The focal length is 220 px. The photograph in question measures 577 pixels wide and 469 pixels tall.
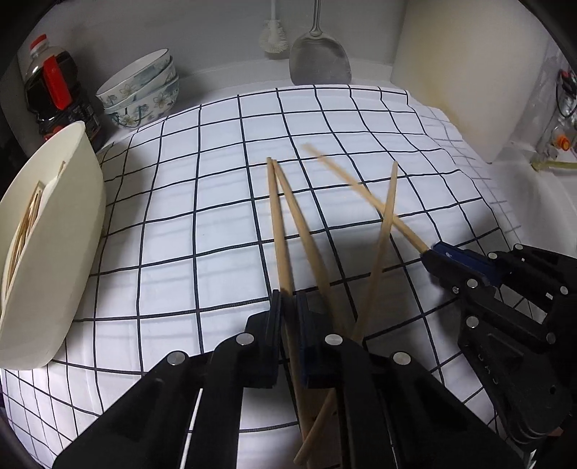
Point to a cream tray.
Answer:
(72, 231)

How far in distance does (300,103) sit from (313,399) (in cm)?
28.0

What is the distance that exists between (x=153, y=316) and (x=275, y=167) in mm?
152

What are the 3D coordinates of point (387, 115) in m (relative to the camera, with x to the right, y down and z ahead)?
(0.127, -0.163, 0.232)

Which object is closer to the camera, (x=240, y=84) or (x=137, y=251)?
(x=137, y=251)

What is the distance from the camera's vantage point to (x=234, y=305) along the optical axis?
0.128 m

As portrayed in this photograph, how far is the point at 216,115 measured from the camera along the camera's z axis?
212mm

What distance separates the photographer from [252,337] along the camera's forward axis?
78 mm

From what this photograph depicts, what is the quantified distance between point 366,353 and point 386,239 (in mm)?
103

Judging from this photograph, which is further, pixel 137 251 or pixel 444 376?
pixel 137 251

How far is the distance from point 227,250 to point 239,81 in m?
0.318

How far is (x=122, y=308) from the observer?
4.76 inches

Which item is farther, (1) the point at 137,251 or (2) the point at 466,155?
(2) the point at 466,155

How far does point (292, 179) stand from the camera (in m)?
0.178

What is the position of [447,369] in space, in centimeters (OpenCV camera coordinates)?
(10.6, 8.6, 10.1)

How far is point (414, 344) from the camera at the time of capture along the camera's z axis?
0.113 m

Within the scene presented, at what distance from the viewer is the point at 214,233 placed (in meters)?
0.153

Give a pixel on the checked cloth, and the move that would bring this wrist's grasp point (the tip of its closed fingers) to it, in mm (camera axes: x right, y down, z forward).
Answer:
(202, 202), offset (-69, -66, 37)

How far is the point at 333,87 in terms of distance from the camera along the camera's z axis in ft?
0.751
